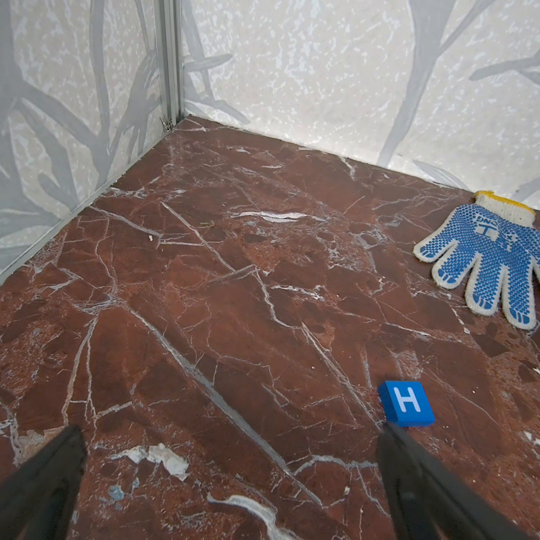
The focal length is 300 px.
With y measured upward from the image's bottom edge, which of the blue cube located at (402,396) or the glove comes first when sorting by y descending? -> the glove
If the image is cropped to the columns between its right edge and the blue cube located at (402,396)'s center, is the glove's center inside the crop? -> yes
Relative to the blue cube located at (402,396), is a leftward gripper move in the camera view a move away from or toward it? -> away from
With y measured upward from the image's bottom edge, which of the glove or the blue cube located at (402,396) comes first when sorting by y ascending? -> the blue cube
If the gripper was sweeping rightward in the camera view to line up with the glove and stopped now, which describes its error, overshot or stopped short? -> stopped short
